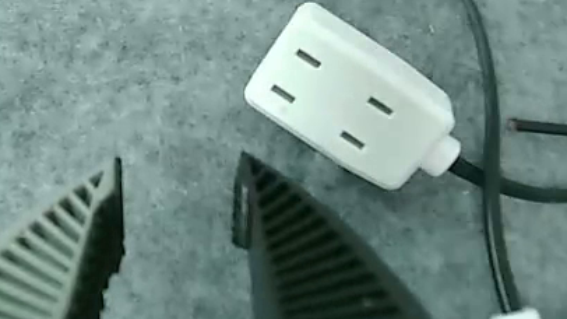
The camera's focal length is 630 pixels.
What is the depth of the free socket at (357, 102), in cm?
16.6
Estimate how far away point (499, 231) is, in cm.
17.5
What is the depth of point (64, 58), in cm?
19.0
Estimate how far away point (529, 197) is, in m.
0.18
